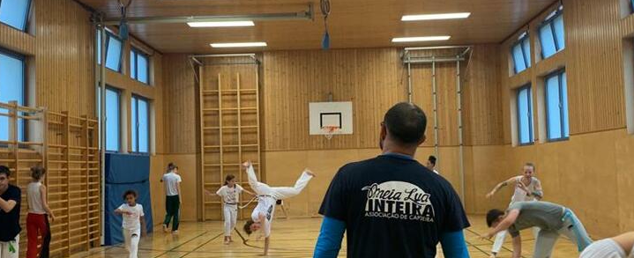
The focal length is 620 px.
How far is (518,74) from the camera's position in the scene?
18.5 m

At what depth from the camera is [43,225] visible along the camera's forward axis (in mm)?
10387

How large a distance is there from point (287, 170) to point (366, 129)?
2.89 meters

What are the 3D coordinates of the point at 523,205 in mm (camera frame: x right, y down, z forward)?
(2267, 843, 6824)

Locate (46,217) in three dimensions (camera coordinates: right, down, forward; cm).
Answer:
(-461, 150, 1051)

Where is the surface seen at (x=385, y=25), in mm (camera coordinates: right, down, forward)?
(1891, -2860, 17070)

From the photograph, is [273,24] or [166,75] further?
[166,75]

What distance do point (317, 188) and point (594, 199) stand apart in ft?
29.3

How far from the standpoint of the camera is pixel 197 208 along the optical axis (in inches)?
793

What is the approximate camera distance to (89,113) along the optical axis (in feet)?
46.2

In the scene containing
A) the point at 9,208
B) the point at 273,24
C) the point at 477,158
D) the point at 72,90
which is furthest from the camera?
the point at 477,158

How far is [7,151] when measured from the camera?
1046 centimetres

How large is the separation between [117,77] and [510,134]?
1182 centimetres

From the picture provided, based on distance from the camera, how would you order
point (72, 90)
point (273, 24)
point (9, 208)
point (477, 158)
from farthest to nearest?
point (477, 158) > point (273, 24) > point (72, 90) > point (9, 208)

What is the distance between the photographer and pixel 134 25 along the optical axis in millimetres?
16089

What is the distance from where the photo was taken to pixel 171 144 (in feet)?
66.2

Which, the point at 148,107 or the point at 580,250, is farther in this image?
the point at 148,107

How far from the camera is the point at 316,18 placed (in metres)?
16.2

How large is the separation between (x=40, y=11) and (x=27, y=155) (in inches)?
114

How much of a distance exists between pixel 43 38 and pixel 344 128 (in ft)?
33.6

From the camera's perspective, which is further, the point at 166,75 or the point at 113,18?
the point at 166,75

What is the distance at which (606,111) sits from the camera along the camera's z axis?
1272 centimetres

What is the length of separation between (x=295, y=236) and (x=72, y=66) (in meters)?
6.48
